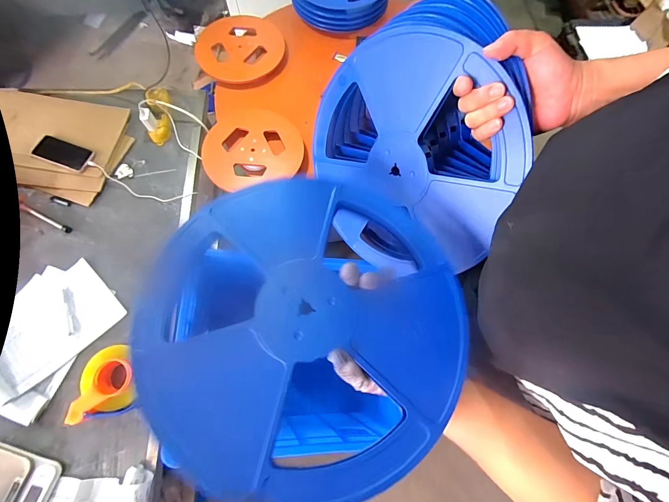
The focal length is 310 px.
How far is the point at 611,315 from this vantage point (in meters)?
0.173

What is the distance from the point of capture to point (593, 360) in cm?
17.6

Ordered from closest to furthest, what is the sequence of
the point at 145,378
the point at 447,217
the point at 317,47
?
the point at 145,378 → the point at 447,217 → the point at 317,47

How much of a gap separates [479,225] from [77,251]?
974mm

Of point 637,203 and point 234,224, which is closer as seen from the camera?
point 637,203

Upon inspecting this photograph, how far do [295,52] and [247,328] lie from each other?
100.0cm

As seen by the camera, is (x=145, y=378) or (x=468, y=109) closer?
(x=145, y=378)

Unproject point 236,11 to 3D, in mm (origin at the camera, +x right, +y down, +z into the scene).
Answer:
(-400, -978, 1267)

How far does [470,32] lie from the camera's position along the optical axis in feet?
1.052

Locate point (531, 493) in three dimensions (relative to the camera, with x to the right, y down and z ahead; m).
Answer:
(0.175, 0.215, 0.275)

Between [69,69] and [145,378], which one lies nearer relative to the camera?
[145,378]

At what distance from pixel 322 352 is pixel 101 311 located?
0.757 m

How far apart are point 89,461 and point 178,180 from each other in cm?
71.6

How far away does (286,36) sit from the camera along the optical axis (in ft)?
3.309

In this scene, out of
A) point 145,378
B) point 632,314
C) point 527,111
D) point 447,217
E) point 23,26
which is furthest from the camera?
point 23,26

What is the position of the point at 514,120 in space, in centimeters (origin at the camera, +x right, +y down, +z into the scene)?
(18.6, -13.5, 32.1)

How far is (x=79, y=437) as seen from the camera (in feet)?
2.300

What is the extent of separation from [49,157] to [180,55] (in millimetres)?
1064

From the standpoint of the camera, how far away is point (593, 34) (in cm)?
162.4

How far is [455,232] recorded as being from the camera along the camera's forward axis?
406 millimetres

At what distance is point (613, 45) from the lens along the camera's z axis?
1.609m

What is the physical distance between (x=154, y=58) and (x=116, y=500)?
177.7cm

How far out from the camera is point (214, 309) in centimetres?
30.7
